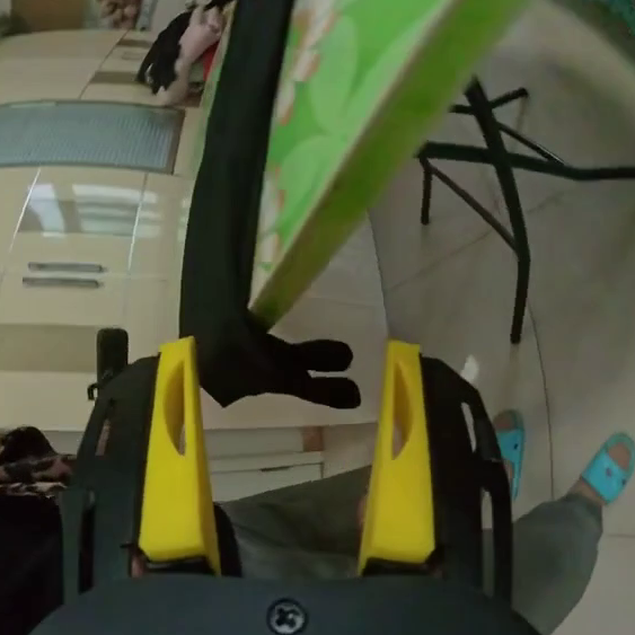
(1) The surface at (86, 325) from the surface at (128, 208), distance? I need it in cm. Roughly is fine. Don't use digits.
Solution: Fifty centimetres
(2) I'm trying to figure out if the surface at (128, 208) or the surface at (86, 325) is closer to the camera. Which?
Solution: The surface at (86, 325)
(3) How far does the camera sit from the surface at (34, 331)? I need it in cm. Roughly is fine. Don't use digits.
Solution: Eighty-one centimetres
(4) Which one is more distant from the lens: the surface at (73, 239) or the surface at (68, 413)?
Solution: The surface at (73, 239)
(5) Tell me which of the surface at (32, 386) and the surface at (117, 218) is more distant from the lens.
Solution: The surface at (117, 218)
(6) From the surface at (34, 331), how far is the surface at (73, 239)? I need it in cm. Roughly is fine. Don't use digits.
Solution: Thirty-seven centimetres
